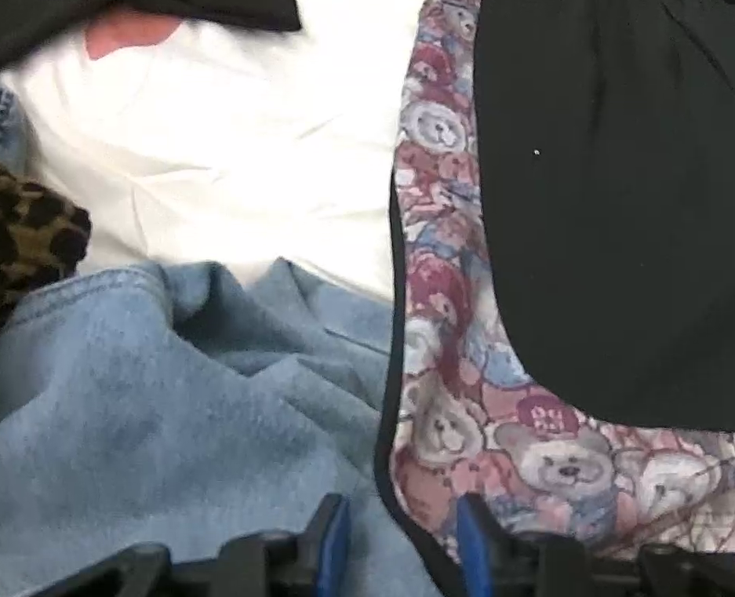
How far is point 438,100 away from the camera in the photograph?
31.9cm

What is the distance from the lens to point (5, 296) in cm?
17.2

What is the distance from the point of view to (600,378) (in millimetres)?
241

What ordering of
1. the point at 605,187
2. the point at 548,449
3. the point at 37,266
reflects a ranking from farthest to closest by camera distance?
the point at 605,187
the point at 548,449
the point at 37,266

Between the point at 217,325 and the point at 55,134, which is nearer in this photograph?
the point at 217,325

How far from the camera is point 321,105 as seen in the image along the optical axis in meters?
0.33

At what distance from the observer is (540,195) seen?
0.995 feet

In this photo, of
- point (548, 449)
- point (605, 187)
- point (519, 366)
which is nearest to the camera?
point (548, 449)

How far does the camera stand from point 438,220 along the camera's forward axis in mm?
266

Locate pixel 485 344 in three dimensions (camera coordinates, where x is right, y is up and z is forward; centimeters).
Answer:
(5.0, -1.9, 24.2)

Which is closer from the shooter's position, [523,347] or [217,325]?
[217,325]

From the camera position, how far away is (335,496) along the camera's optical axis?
0.14 metres

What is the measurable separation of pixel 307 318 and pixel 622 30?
1.143 feet

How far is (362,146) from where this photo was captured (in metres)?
0.32

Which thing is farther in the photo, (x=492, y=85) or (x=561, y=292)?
(x=492, y=85)

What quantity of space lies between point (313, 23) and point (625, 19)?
0.25m

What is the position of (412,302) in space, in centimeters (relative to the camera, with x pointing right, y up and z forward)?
(1.8, -0.1, 22.5)

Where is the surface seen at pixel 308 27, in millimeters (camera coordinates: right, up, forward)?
(-42, 187, 367)

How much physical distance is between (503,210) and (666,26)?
0.933ft

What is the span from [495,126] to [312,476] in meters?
0.24

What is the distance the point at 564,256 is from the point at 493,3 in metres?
0.24

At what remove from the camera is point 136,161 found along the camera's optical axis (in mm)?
280

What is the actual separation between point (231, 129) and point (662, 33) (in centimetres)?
35.2
